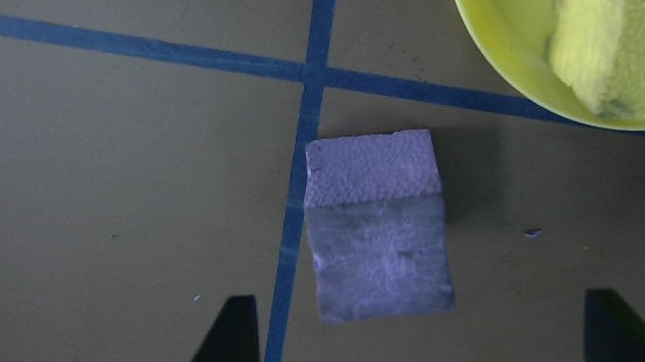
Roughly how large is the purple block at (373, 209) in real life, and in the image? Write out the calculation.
Actual size ≈ 8.2 cm
Edge pixels: (365, 136), (386, 315)
Apparent size = √((386 − 365)² + (315 − 136)²) = 180 px
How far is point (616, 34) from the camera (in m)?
0.18
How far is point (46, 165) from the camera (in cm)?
27.0
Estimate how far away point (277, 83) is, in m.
0.26
